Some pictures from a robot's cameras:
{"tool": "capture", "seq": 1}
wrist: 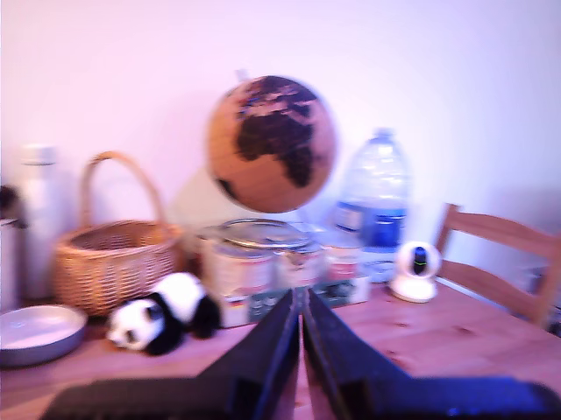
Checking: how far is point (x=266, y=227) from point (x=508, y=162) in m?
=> 0.792 m
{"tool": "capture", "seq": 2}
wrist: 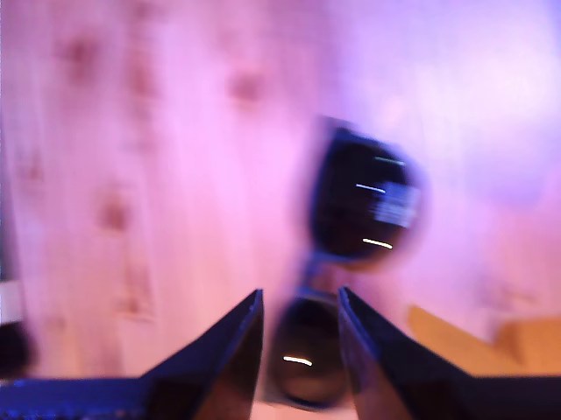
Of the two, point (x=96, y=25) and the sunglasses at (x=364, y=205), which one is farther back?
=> point (x=96, y=25)
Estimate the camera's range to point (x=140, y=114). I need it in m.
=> 0.283 m
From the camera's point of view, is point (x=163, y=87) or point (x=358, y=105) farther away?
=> point (x=163, y=87)
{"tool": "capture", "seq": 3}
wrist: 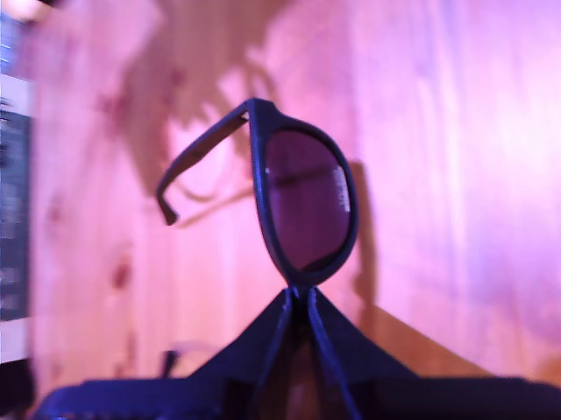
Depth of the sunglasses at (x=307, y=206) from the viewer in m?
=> 0.139 m
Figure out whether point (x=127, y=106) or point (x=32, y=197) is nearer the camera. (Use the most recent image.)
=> point (x=127, y=106)
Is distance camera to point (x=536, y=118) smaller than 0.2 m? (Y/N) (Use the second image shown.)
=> Y
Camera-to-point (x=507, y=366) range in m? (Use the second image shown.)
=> 0.160 m
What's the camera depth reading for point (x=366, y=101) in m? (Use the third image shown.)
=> 0.166 m
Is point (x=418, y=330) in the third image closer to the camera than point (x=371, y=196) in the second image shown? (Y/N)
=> Y
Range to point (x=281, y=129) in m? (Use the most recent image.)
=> 0.134 m
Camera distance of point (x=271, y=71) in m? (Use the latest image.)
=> 0.203 m
